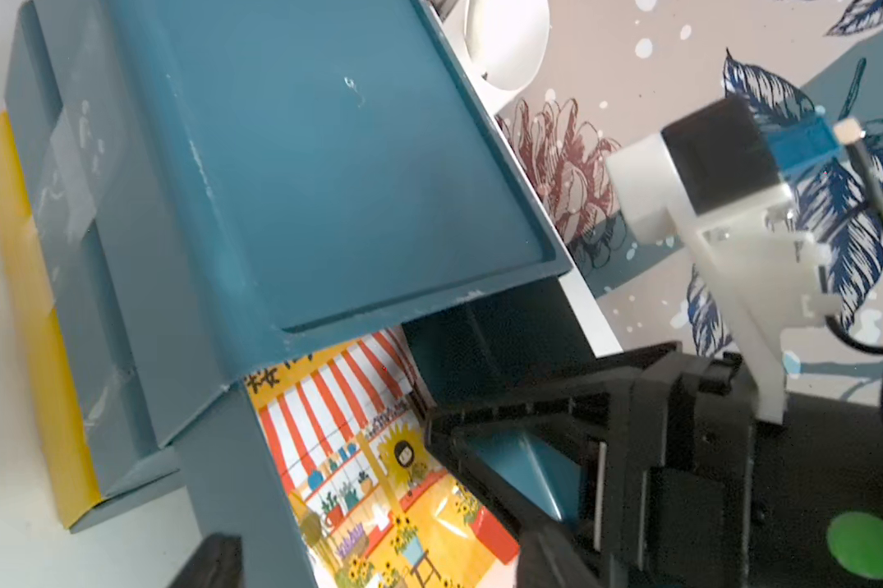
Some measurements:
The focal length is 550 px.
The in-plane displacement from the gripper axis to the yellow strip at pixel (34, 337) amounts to 0.181 meters to the left and 0.084 meters down.
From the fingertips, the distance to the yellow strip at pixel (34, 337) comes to 0.264 meters.
